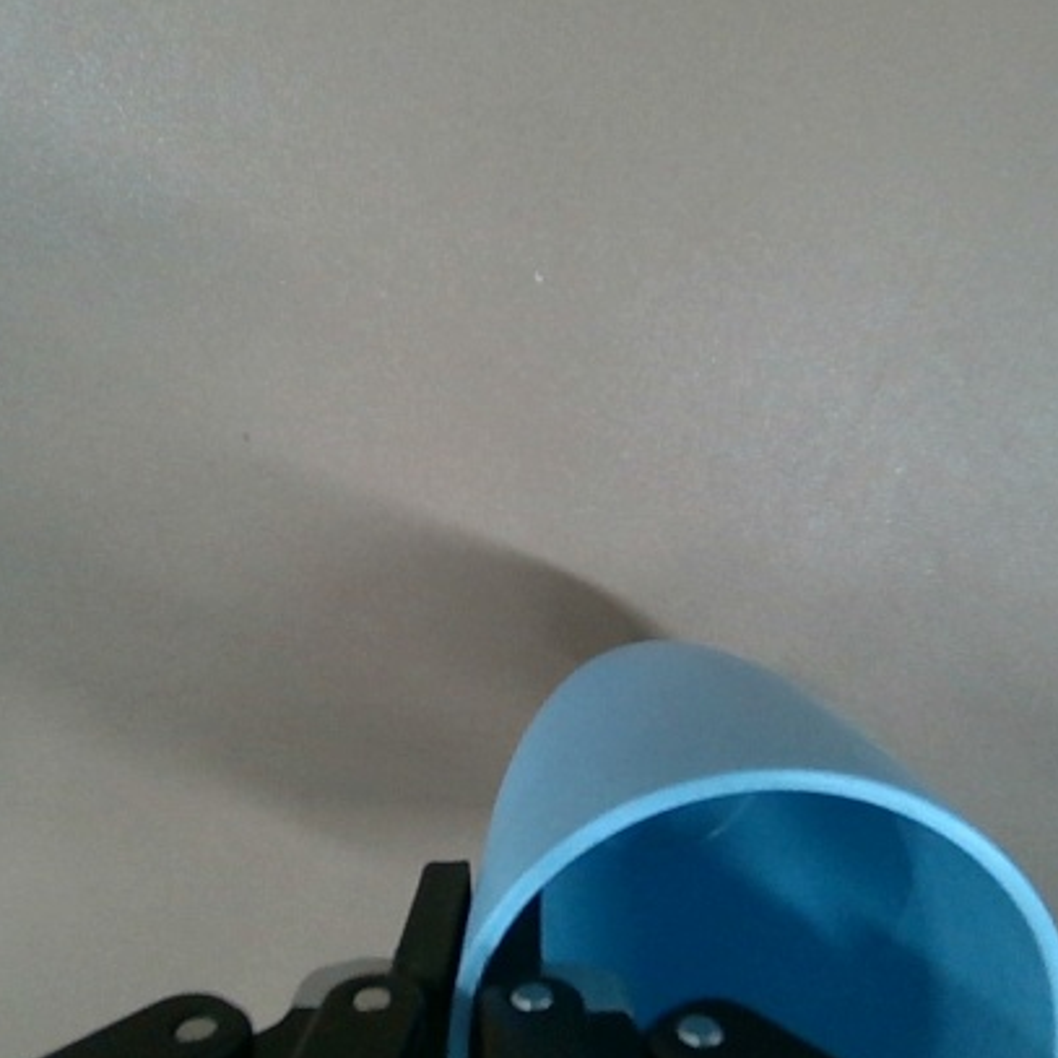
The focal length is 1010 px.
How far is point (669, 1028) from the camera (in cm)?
11.2
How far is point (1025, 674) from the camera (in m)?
0.245
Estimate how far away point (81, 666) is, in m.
0.227
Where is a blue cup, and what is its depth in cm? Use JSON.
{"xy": [716, 838], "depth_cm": 22.8}
